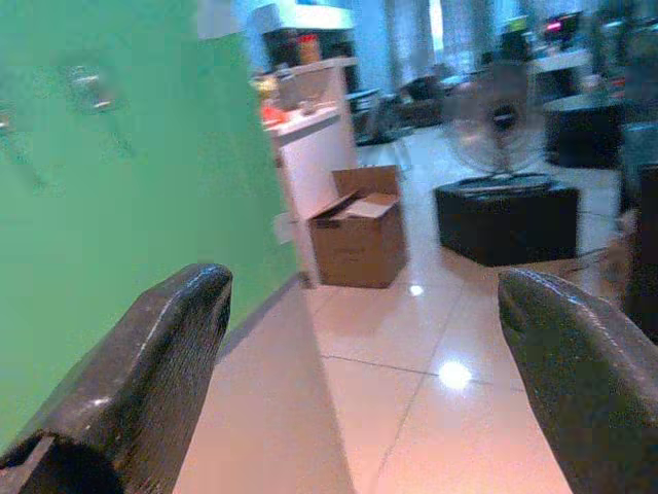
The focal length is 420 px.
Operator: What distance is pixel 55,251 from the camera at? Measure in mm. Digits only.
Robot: 332
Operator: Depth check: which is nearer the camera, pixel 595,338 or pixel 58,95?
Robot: pixel 595,338
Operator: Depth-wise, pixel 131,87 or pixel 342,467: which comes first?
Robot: pixel 131,87
